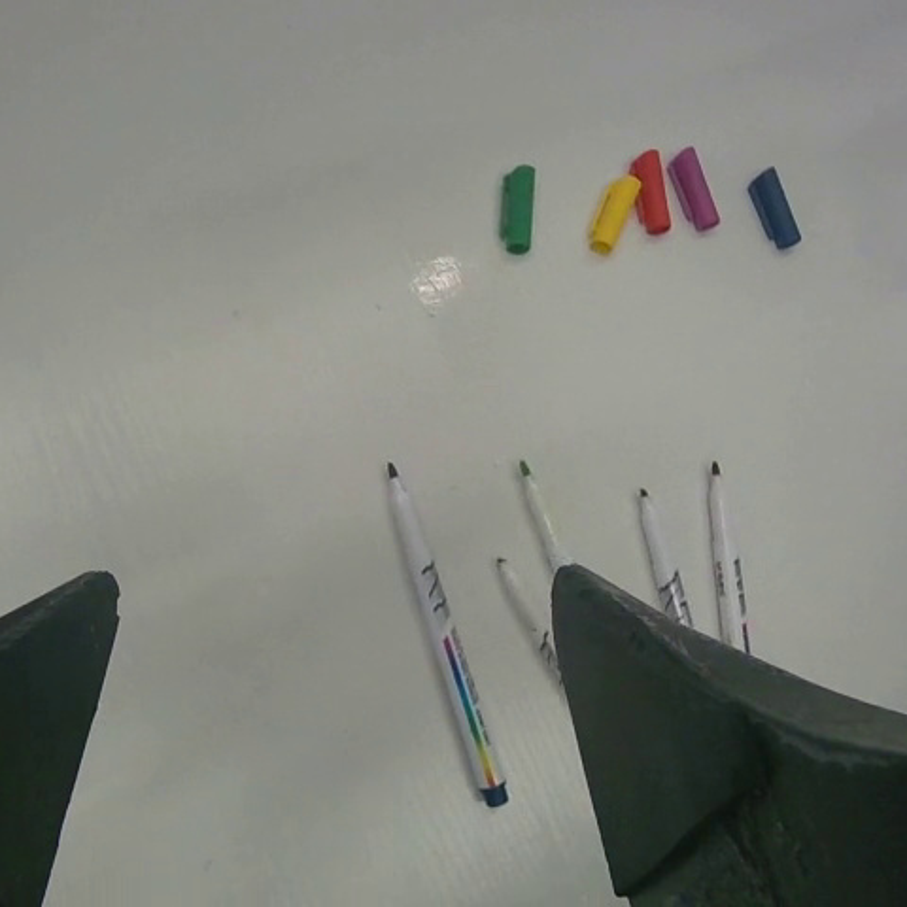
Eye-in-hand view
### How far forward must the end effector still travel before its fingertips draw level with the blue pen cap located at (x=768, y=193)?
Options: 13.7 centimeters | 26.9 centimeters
26.9 centimeters

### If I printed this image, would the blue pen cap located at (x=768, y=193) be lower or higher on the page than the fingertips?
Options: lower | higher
higher

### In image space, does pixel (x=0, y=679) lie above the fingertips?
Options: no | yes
no

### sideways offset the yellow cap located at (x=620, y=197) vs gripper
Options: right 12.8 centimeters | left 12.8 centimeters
right 12.8 centimeters

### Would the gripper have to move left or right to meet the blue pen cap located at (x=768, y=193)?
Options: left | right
right

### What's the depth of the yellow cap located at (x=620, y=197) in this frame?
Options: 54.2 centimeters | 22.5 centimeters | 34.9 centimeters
34.9 centimeters

